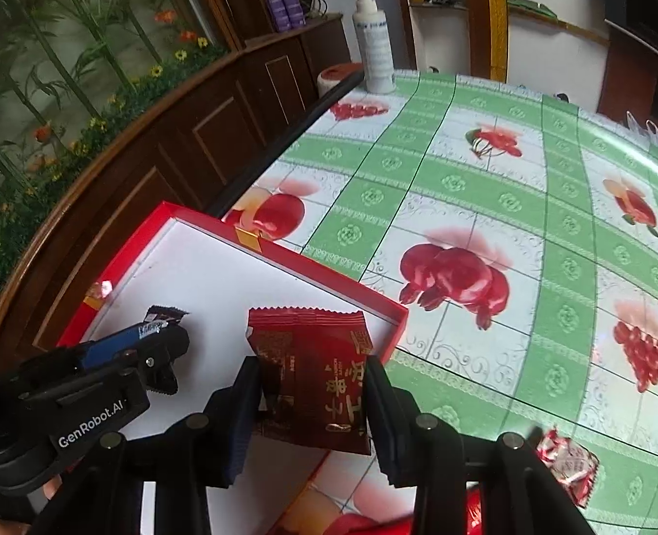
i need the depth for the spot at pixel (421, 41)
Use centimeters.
97.5 cm

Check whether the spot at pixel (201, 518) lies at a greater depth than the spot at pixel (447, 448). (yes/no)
No

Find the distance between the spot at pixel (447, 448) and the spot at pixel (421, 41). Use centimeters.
142.5 cm

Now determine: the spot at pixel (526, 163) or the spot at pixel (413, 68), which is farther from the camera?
The spot at pixel (413, 68)

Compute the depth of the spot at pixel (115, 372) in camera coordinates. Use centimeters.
9.7 cm

